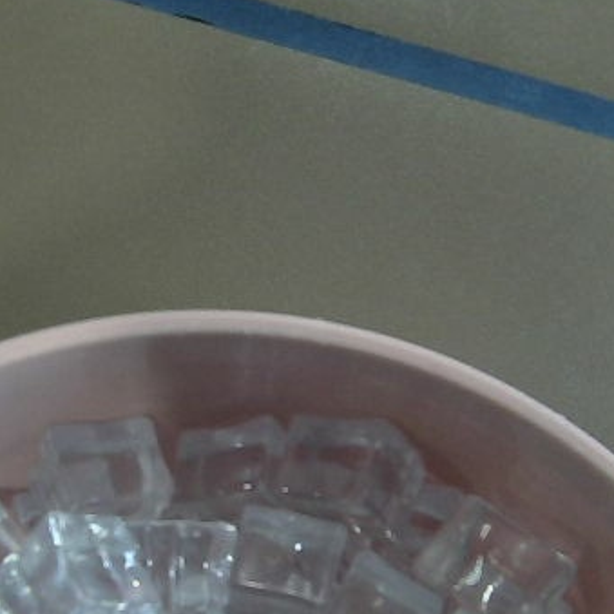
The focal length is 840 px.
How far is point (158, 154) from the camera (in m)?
0.226
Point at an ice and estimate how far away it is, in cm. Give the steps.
Position in the image: (290, 551)
Opposite edges: (236, 563), (329, 586)
Size in the image = sqrt((329 - 236)^2 + (586 - 563)^2) = 96 px
True size ≈ 2.0 cm
Depth = focal length * true size / size in the image = 840 * 2.0 / 96 = 17.5 cm
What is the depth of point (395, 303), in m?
0.228
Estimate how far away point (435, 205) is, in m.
0.228
